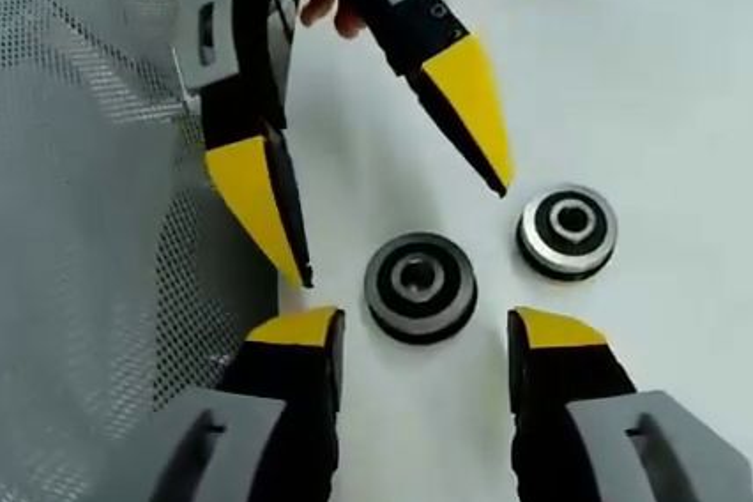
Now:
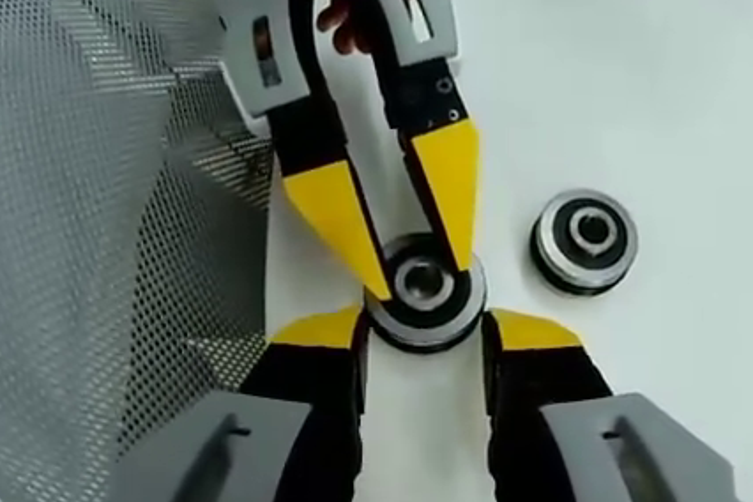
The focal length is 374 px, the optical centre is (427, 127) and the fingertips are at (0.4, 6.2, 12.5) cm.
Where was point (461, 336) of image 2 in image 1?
[456, 325]
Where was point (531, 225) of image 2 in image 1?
[516, 219]
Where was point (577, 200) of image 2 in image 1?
[557, 193]
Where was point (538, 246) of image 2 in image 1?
[522, 238]
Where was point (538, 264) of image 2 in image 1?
[524, 254]
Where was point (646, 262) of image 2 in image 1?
[629, 247]
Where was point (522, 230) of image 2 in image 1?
[507, 224]
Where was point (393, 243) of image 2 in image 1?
[391, 243]
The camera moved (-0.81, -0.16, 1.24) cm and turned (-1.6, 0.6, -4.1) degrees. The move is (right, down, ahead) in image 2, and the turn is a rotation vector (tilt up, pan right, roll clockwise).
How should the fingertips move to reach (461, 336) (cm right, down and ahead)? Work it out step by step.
Match in image 1: (456, 325)
Lens distortion: too large to triangulate
Depth by eye: about 11.1 cm
Right of the camera: about 1.2 cm
Down from the camera: about 7.0 cm
Offset = (right, down, depth) - fingertips = (1.2, 7.0, 11.1) - (0.4, 6.2, 12.5) = (0.8, 0.8, -1.4) cm
Is that point where the fingertips would close? yes
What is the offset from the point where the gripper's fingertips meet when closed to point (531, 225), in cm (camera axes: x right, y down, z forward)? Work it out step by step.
Match in image 1: (516, 219)
Lens distortion: small
With the camera's turn undone = (516, 219) rotated by (1.6, -0.6, 4.1) degrees = (505, 214)
Parallax in x = 505 - 531 = -26 px
Pixels from centre = 505 - 427 = 78 px
Depth = (focal length * move right - pixels from centre * move ahead) / parallax = (374 * (-0.81) - 78 * 1.24) / (-26) = (-302.94 - 96.72) / (-26) = -399.66 / (-26) = 15.4 cm
Right of the camera: about 4.5 cm
Down from the camera: about 4.2 cm
Offset = (right, down, depth) - fingertips = (4.5, 4.2, 15.4) - (0.4, 6.2, 12.5) = (4.1, -2.0, 2.9) cm
Is that point where the fingertips would close? no
